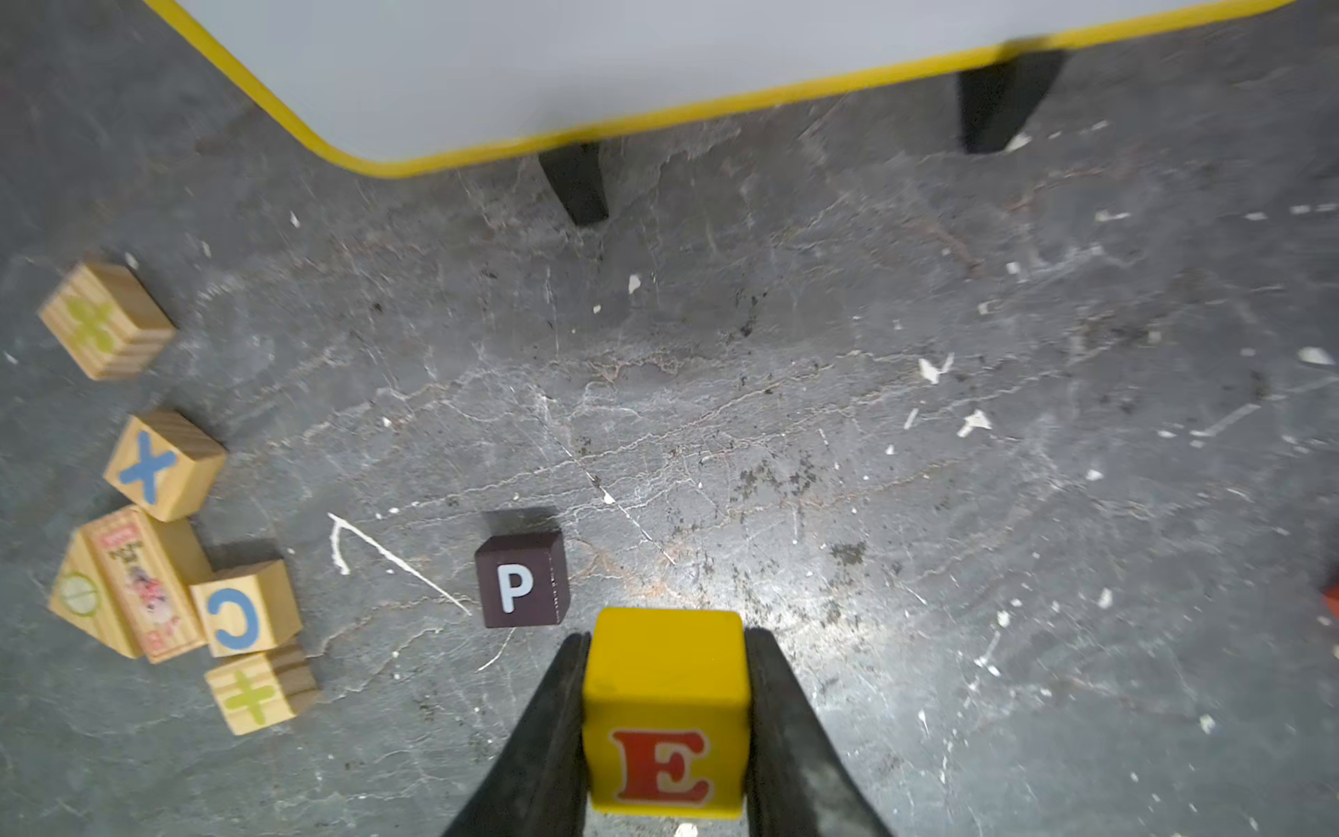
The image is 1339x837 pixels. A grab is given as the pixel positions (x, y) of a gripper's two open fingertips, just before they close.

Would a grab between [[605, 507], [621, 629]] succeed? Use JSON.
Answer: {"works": false, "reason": "misses"}

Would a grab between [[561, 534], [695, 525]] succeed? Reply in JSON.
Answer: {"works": false, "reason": "finger_hits_object"}

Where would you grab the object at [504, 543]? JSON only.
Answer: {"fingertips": [[467, 577], [593, 568]]}

